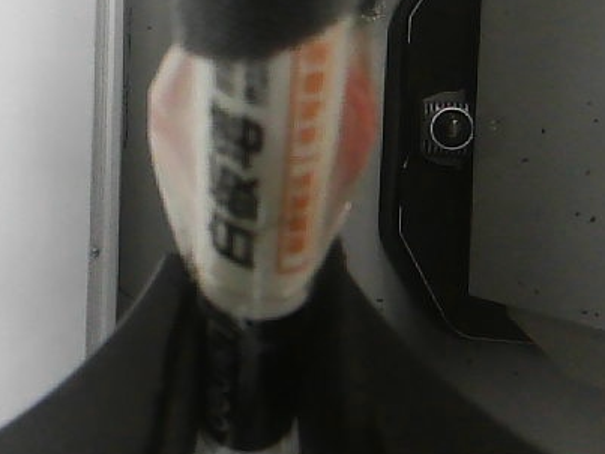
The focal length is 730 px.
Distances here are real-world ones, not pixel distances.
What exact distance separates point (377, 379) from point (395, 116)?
0.953 metres

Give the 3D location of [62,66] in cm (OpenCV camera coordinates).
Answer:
(-12.0, -8.0, 35.7)

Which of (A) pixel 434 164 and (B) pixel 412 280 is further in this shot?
(B) pixel 412 280

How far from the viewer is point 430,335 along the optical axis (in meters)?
1.086

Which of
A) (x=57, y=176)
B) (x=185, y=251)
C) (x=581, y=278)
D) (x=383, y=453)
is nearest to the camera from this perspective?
(x=383, y=453)

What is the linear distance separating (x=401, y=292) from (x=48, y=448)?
3.414 feet

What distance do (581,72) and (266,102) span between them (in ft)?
2.070

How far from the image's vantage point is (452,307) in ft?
3.160

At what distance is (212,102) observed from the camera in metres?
0.076

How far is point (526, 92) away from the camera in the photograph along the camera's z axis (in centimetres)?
73.9

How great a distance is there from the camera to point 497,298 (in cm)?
81.3

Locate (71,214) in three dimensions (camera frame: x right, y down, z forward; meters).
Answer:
(-0.119, -0.006, 0.374)

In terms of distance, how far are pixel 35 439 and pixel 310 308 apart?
0.142 feet

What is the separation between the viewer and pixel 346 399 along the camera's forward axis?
0.270ft

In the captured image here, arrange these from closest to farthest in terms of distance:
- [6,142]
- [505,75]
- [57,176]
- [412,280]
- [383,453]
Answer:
[383,453] < [6,142] < [57,176] < [505,75] < [412,280]

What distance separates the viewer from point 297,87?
0.241 feet

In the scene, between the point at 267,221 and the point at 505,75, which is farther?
the point at 505,75

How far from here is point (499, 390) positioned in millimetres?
1072

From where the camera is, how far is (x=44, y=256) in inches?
14.30

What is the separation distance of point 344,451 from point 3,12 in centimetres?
31.1

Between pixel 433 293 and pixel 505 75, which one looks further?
pixel 433 293

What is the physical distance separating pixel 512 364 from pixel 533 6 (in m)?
0.529

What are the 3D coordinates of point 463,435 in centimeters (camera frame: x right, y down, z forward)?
(1.5, 2.0, 7.6)
